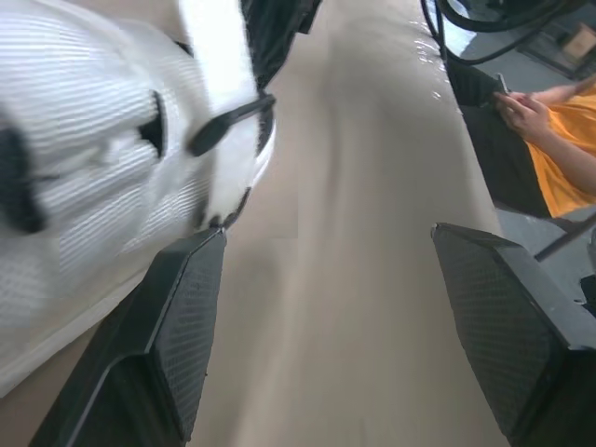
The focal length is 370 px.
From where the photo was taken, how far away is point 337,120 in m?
0.22

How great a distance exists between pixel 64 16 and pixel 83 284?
51mm

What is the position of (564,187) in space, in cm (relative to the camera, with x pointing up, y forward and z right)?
(8.4, 86.2, 63.2)

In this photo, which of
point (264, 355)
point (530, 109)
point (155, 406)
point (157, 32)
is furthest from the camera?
point (530, 109)

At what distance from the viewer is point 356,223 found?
173 mm

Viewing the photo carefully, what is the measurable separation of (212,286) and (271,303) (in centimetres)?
5.0

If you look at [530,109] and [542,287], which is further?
[530,109]

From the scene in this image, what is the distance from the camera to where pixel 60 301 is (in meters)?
0.07

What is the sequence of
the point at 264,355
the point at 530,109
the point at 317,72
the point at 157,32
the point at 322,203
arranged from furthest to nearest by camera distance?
the point at 530,109 → the point at 317,72 → the point at 322,203 → the point at 264,355 → the point at 157,32

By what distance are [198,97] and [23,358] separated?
75 mm

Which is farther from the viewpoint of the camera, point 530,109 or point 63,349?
point 530,109

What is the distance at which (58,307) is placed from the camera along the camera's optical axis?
73mm

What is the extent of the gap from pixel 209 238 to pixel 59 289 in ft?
0.11

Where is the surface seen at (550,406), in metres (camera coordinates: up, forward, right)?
(-0.031, 0.061, 0.042)

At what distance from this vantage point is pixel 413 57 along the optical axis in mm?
312

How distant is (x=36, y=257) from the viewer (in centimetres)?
6.2

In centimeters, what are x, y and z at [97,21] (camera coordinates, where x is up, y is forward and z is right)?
(4.1, 7.4, -4.1)

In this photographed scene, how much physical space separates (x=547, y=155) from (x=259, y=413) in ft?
3.21

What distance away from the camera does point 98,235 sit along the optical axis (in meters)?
0.07

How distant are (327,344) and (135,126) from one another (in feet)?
0.32

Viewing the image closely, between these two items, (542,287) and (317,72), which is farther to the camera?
(317,72)

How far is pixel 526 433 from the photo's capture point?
66 millimetres

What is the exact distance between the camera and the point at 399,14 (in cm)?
36.1
